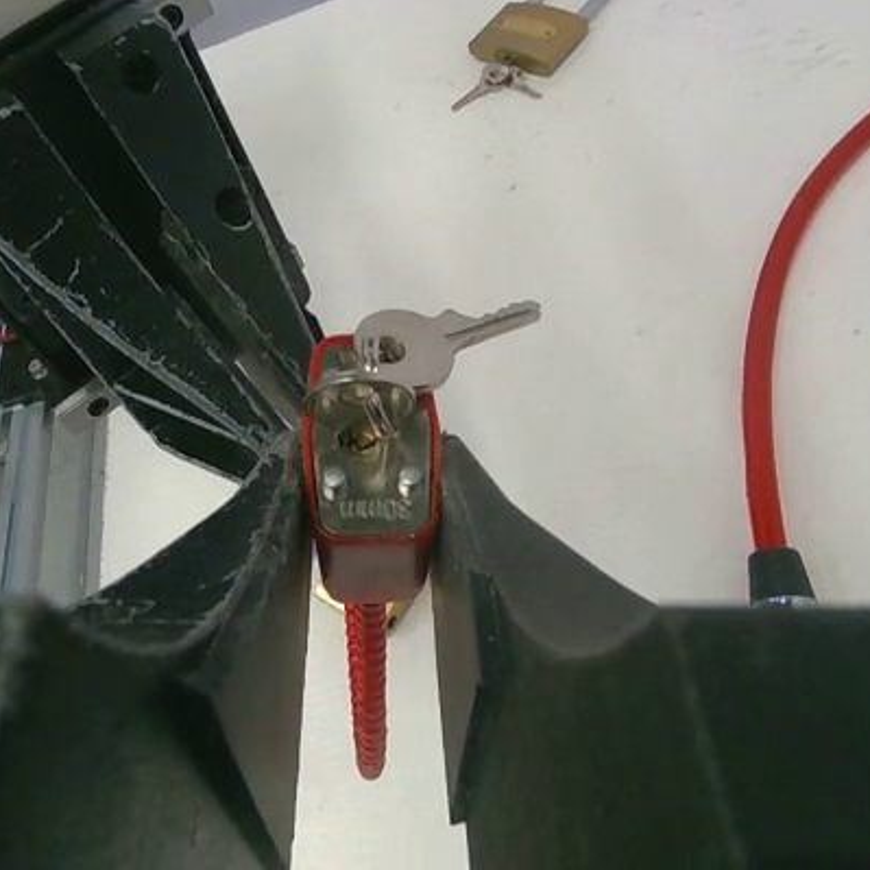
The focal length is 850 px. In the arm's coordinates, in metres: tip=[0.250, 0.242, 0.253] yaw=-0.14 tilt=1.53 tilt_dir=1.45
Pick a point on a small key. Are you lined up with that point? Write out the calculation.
Small key: at (411, 347)
Going straight down, the gripper lands at: (374, 453)
Error right in the picture ≈ 0.014 m
Error up in the picture ≈ 0.001 m
Picture right, in the arm's axes = (cos(yaw), sin(yaw)) = (cos(-0.14), sin(-0.14)) = (0.990, -0.140)
Picture up, in the arm's axes = (-sin(yaw), cos(yaw)) = (0.140, 0.990)
Move = error right × picture right + error up × picture up = 0.014 × (0.990, -0.140) + 0.001 × (0.140, 0.990) = (0.014, -0.001) m
New position = tip + move = (0.250, 0.242) + (0.014, -0.001) = (0.264, 0.241) m
Distance to move = √(0.014² + (-0.001)²) = 0.014 m
Lined up (within 0.02 m)? 0.014 < 0.02, so yes
